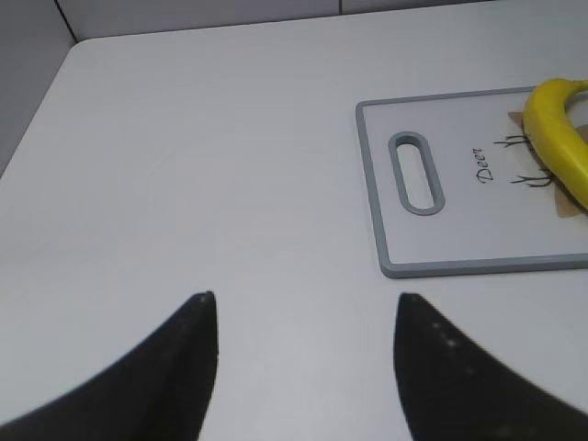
If someone slid the banana over to the cutting board located at (492,213), would it travel up or down in the frame?
A) up B) down
B
Can you tell if your hand is to the left of the banana?
A) Yes B) No
A
To line up with the cutting board located at (492,213), does the gripper go right or left?
A) right B) left
A
